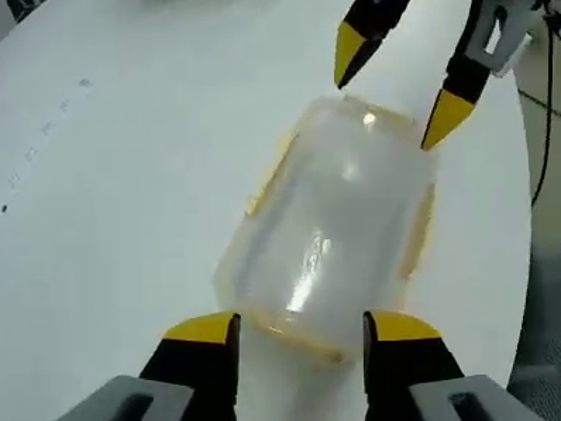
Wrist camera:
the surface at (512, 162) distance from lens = 27 cm.
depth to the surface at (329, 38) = 35 cm.
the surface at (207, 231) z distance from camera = 25 cm.
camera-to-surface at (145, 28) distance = 38 cm.
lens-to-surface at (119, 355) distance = 21 cm.
